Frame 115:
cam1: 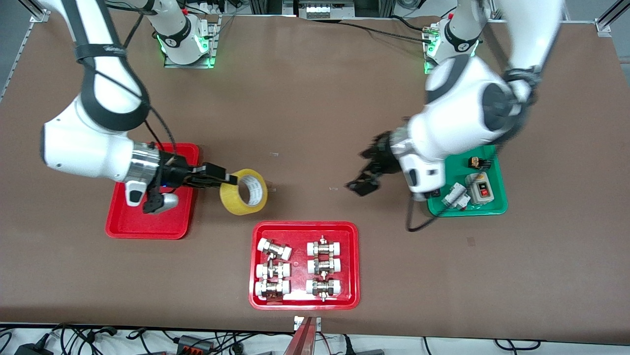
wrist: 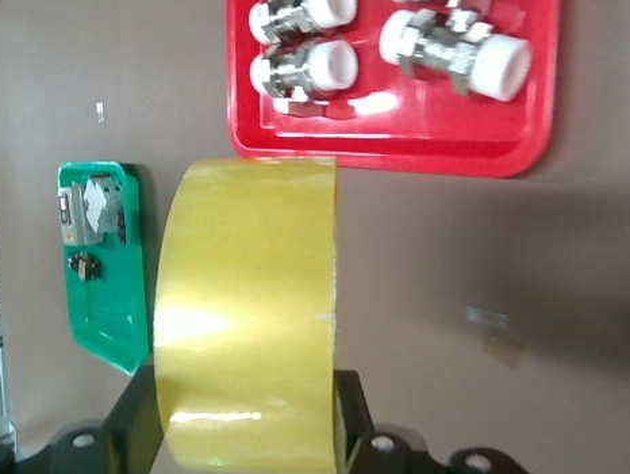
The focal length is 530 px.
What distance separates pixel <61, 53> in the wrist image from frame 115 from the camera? 35 inches.
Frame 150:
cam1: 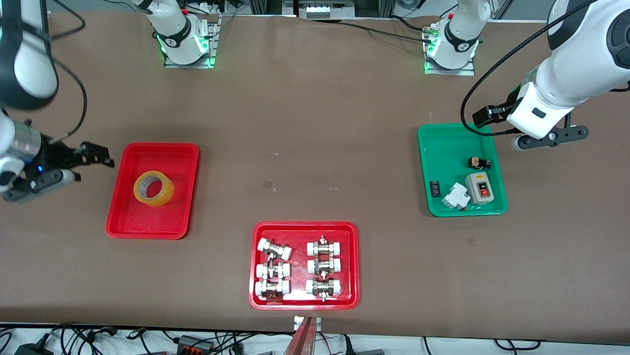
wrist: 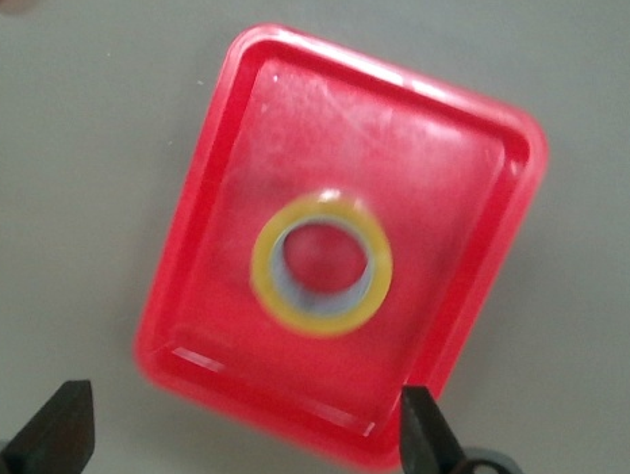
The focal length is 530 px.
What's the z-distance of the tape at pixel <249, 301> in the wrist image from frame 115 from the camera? 6 inches.
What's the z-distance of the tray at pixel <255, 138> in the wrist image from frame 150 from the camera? 18 inches.
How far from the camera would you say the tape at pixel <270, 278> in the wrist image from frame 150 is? 18 inches.
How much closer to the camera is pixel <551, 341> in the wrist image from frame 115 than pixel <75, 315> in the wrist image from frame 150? 4 inches.
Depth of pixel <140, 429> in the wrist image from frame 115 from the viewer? 5 inches.
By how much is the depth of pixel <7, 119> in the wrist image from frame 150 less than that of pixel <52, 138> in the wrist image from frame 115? 20 inches.
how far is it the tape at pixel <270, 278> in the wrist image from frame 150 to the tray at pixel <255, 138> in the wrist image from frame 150 5 inches.
